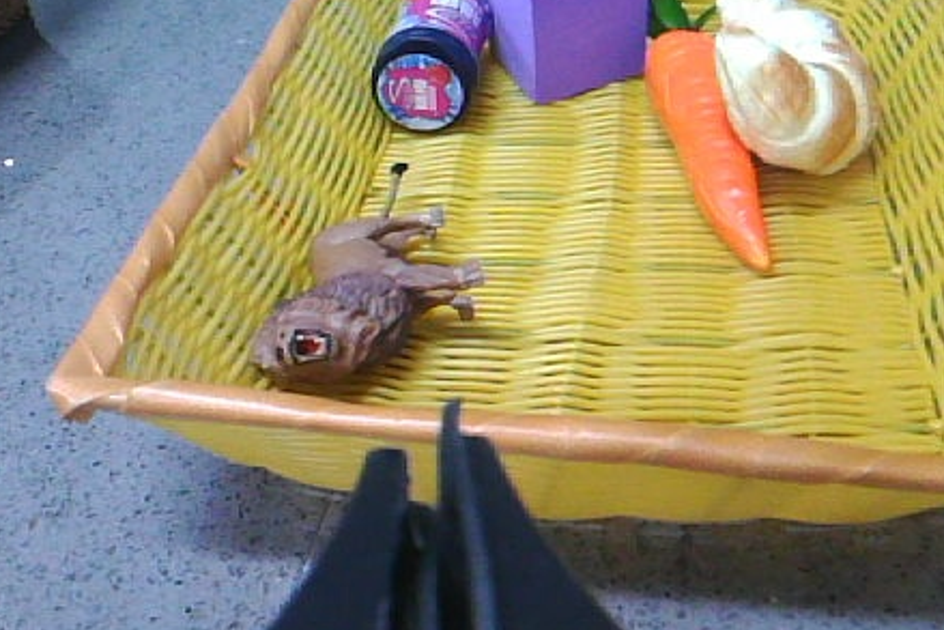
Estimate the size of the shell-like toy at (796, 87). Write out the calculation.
True span ≈ 6.7 cm
Edge pixels: (796, 1), (796, 168)
Span in pixels = 168 - 1 = 167 px
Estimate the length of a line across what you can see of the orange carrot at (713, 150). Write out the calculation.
True span ≈ 2.5 cm
Edge pixels: (681, 161), (741, 142)
Span in pixels = √((741 - 681)² + (161 - 142)²) = 63 px
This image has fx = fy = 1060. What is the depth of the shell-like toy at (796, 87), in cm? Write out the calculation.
Depth = focal length × true span / span in pixels = 1060 × 6.7 / 167 = 42.5 cm
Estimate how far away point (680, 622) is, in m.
0.30
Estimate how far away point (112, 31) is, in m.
0.63
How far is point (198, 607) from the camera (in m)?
0.31
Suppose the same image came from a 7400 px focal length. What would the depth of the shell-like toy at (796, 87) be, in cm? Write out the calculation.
Depth = focal length × true span / span in pixels = 7400 × 6.7 / 167 = 296.9 cm
